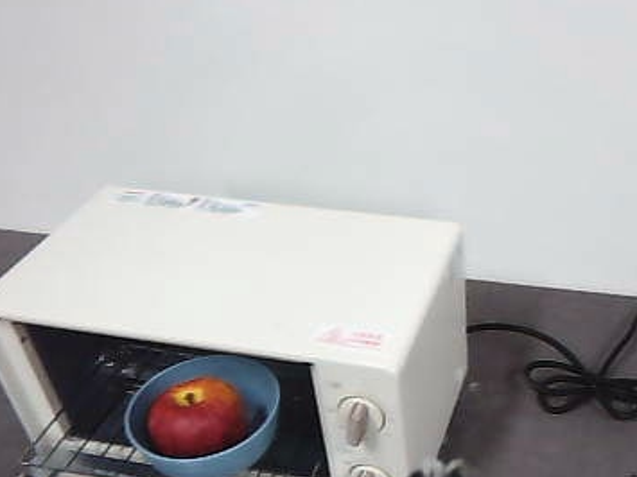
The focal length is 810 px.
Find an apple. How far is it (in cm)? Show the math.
Position in the image: (198, 418)
Edges: (148, 433), (244, 402)
Span in the image = sqrt((244 - 148)^2 + (433 - 402)^2) = 101 px
True span ≈ 7.3 cm
Depth = focal length * true span / span in the image = 810 * 7.3 / 101 = 58.5 cm
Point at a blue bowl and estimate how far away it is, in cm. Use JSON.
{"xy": [253, 381], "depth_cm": 64.3}
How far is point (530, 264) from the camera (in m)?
0.97
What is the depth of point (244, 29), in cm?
85.5
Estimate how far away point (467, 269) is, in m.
0.99
